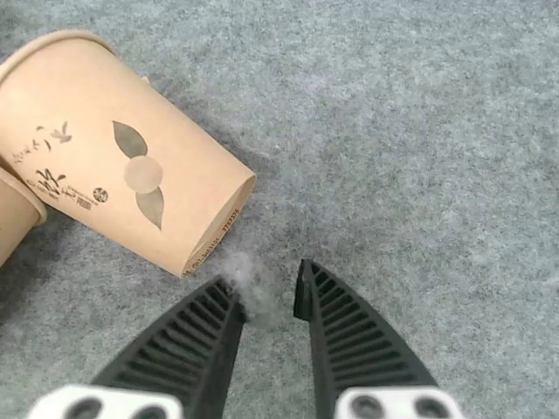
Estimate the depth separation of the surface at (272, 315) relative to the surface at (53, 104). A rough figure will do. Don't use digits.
five centimetres
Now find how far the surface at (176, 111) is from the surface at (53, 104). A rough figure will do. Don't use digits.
four centimetres
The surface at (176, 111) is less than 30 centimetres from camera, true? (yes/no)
yes
